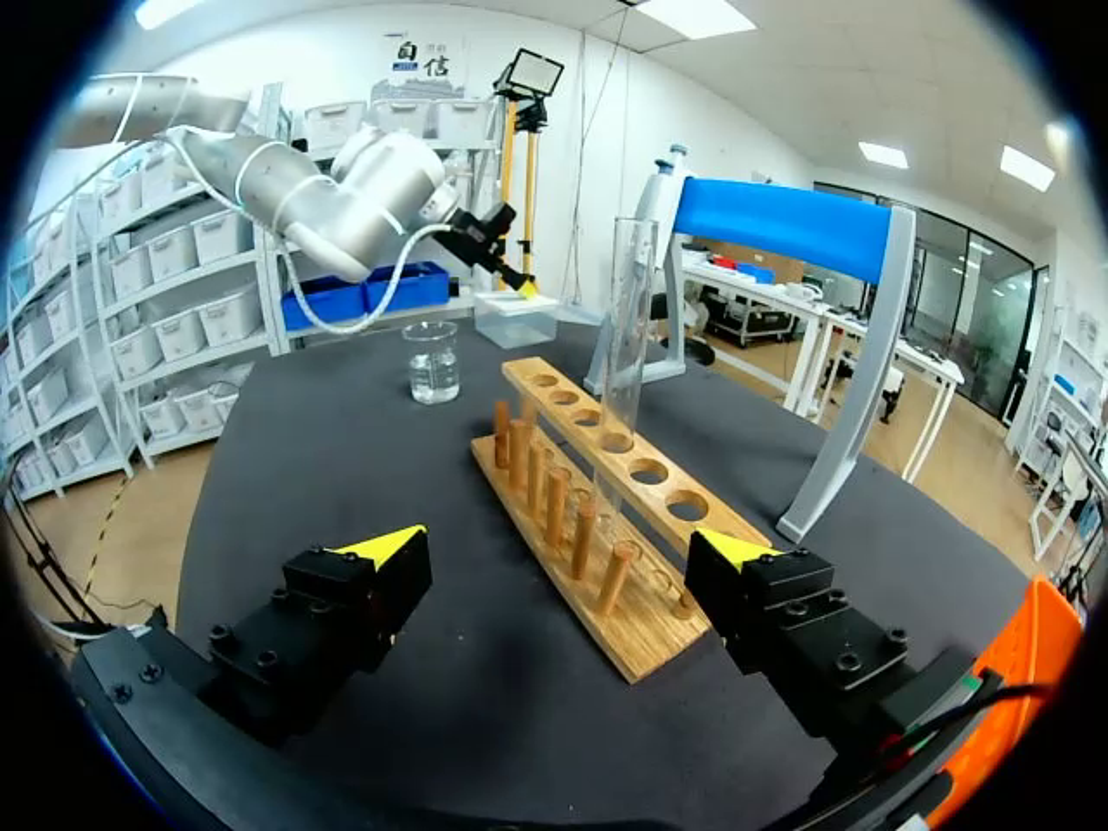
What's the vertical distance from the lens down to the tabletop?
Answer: 20.7 cm
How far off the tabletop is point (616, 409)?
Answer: 11.0 cm
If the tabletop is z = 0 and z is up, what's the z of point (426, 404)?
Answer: 0.0 cm
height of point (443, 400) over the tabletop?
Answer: 0.0 cm
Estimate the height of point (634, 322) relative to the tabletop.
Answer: 16.0 cm
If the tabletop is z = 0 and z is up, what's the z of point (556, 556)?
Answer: 1.5 cm
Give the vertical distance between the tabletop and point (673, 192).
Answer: 24.4 cm
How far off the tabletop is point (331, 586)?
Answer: 14.1 cm
